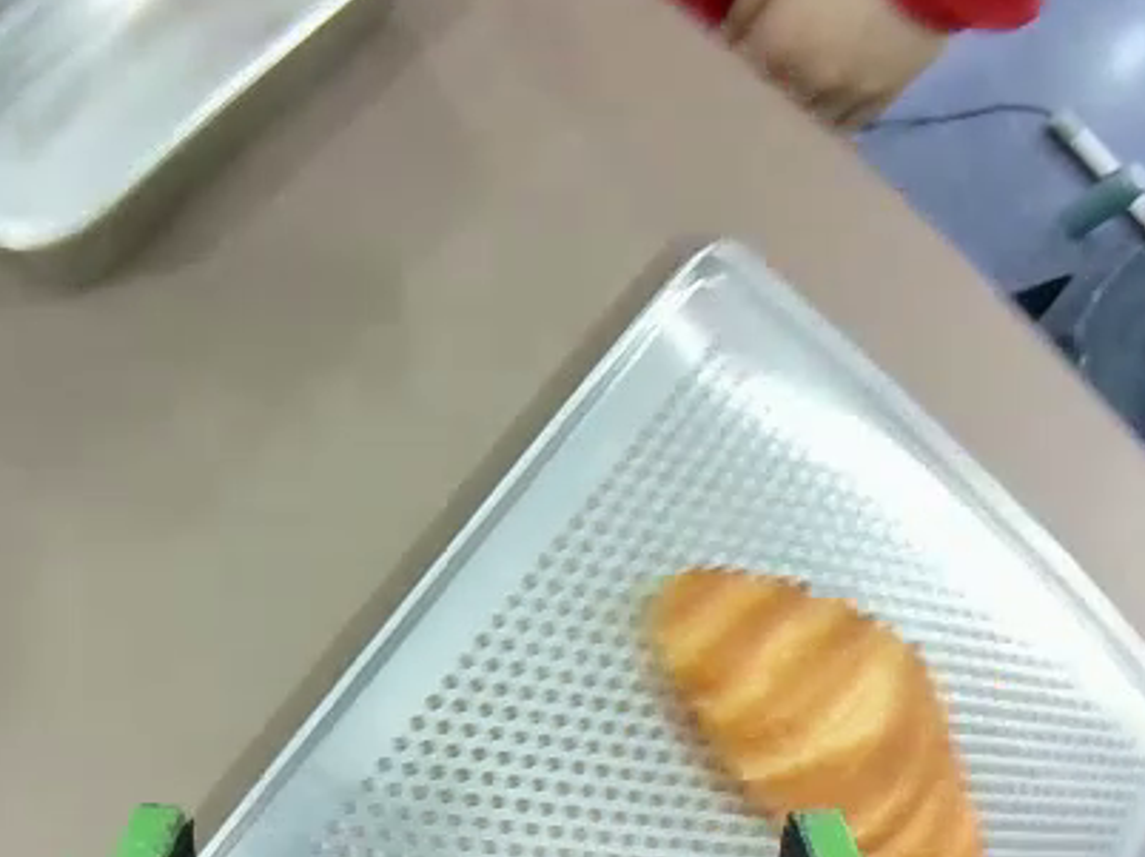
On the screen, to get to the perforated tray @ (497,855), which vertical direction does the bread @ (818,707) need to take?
down

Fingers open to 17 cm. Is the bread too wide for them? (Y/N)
N

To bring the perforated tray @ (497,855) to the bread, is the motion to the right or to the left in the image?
right

